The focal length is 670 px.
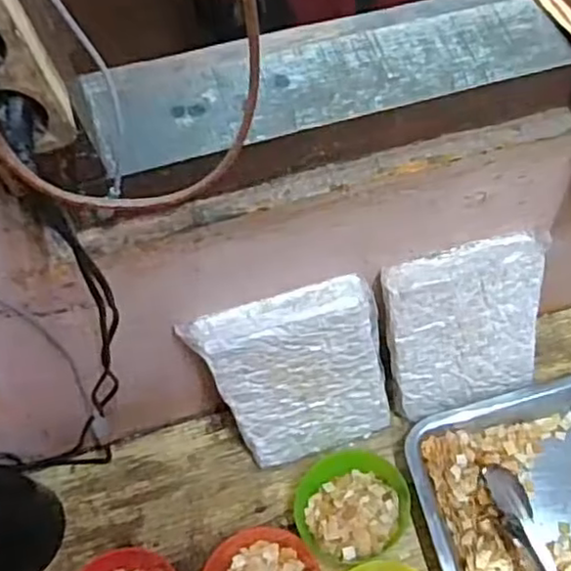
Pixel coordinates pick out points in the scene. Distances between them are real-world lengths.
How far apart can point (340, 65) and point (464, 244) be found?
0.20 m

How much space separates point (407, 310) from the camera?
2.041 ft

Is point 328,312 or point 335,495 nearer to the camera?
point 328,312

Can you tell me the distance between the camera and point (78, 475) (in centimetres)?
76.2

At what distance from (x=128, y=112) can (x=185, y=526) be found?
1.409 feet

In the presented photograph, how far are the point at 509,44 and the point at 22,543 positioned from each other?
66.1cm

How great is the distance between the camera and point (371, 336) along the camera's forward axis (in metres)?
0.64

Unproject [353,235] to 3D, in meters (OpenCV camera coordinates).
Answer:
(0.062, -0.041, 0.585)

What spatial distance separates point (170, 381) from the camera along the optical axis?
687mm

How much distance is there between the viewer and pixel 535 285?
25.02 inches

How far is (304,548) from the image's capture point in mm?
671

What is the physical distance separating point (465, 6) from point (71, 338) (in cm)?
41.8

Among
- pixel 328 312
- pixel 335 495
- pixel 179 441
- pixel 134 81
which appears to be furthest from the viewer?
pixel 179 441

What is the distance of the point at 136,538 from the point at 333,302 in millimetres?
339

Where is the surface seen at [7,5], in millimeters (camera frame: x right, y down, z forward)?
(-123, -126, 352)

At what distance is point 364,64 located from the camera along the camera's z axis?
0.52m

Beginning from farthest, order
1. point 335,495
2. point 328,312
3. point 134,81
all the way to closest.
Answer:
1. point 335,495
2. point 328,312
3. point 134,81

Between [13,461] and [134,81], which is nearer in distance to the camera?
[134,81]

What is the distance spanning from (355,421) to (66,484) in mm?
318

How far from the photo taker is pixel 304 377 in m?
0.66

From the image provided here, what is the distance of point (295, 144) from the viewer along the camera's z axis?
50.3 centimetres

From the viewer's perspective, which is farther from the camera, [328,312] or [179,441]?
[179,441]

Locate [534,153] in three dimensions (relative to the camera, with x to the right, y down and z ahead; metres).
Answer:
(0.207, -0.108, 0.540)
